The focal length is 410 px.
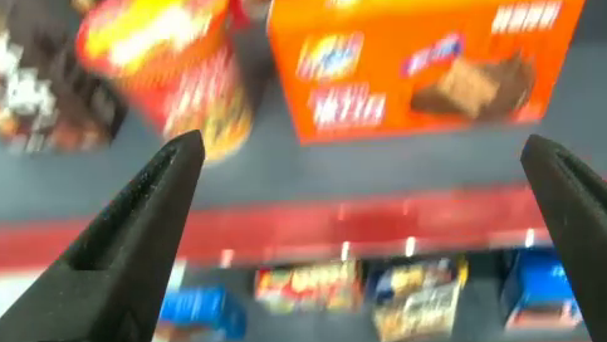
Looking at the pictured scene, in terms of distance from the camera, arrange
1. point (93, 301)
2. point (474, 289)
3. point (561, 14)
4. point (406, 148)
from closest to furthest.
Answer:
point (93, 301) < point (561, 14) < point (406, 148) < point (474, 289)

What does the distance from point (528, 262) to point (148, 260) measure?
540 mm

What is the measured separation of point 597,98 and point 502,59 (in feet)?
0.342

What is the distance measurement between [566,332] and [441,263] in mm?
245

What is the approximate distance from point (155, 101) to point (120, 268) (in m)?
0.197

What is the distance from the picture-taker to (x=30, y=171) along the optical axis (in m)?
0.350

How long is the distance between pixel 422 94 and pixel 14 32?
26.4 centimetres

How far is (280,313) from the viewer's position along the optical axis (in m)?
0.653

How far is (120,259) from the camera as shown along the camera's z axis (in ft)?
0.257

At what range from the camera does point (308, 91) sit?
10.58 inches

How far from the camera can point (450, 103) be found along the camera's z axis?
10.84 inches

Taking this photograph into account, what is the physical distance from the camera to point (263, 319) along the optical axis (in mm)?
655

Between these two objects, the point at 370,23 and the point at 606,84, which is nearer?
the point at 370,23

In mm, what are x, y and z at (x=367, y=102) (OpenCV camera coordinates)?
(44, -46, 277)

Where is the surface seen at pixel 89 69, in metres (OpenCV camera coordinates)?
(-0.166, -0.079, 0.328)

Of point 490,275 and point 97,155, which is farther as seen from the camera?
point 490,275

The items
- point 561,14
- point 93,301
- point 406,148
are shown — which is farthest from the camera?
point 406,148

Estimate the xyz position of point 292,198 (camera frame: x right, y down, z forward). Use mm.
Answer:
(-8, 18, 283)

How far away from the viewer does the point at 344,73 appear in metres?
0.258

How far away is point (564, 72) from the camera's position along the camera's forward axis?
309mm

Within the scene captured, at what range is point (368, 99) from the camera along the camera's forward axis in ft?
0.902

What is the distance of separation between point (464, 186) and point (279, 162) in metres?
0.130
